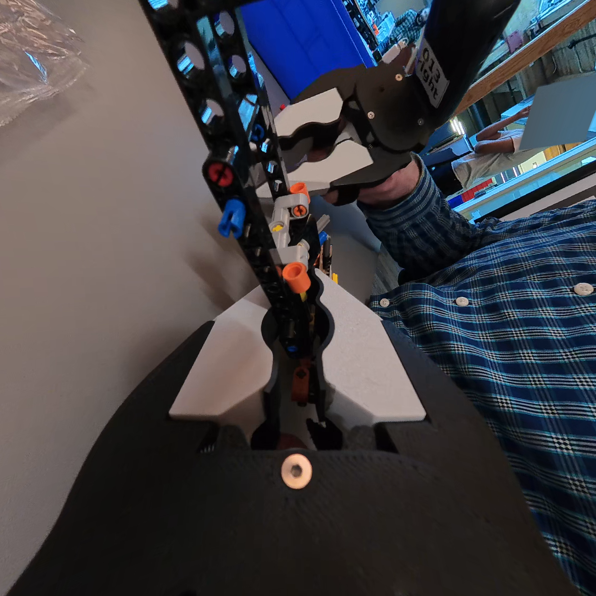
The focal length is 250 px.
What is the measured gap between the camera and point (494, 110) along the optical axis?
177.89 inches

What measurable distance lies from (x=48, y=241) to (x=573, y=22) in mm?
4447

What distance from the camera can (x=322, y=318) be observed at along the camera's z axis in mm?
102

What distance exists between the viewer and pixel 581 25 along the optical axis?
2.393m

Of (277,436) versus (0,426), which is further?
(277,436)

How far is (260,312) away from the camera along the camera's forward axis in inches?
3.89

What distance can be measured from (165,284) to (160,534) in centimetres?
11.5

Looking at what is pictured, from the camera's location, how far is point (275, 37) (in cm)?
32.1

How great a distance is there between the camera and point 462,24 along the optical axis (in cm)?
13.6

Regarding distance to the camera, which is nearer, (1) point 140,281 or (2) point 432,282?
(1) point 140,281

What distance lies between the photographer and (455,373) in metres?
0.204

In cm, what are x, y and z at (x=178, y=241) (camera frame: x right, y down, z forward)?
(-7.2, -3.4, 15.0)

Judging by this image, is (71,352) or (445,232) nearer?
(71,352)

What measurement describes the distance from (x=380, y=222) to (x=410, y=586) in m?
0.326

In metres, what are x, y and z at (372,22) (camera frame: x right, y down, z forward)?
(1.261, -4.667, 4.241)

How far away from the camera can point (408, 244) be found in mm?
339

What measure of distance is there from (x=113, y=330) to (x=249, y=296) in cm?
6.2
